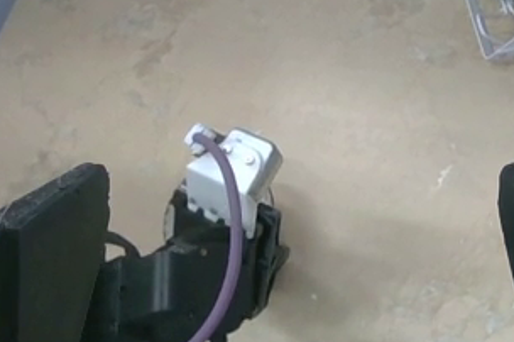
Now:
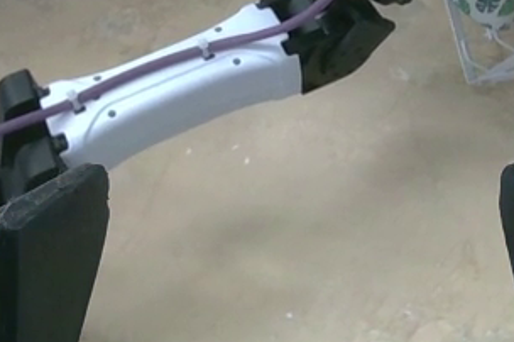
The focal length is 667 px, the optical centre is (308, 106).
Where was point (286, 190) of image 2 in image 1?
[307, 173]
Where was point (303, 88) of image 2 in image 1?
moved
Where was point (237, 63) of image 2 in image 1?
moved
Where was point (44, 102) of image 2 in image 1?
moved
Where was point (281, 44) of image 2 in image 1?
moved
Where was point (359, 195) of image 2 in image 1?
[379, 175]
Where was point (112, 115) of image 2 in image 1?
moved
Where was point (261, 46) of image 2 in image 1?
moved
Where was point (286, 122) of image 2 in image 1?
[305, 107]
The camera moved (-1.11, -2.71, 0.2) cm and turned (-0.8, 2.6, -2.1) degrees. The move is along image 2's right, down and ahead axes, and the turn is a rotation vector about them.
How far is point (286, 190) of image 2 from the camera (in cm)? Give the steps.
Same point in image 1: (307, 173)
Lens distortion: small
Corrected for the turn = (307, 173) rotated by (0.8, -2.6, 2.1) degrees = (274, 163)
Disparity in y = 163 - 190 = -27 px
Pixels from centre = 163 - 106 = 57 px
Depth = (focal length × move down - pixels from centre × move ahead) / disparity = (667 × (-2.71) - 57 × 0.2) / (-27) = (-1807.57 - 11.4) / (-27) = -1818.97 / (-27) = 67.4 cm
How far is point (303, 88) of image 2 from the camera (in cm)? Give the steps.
Same point in image 1: it moved, so can't triangulate
Depth ≈ 50.6 cm
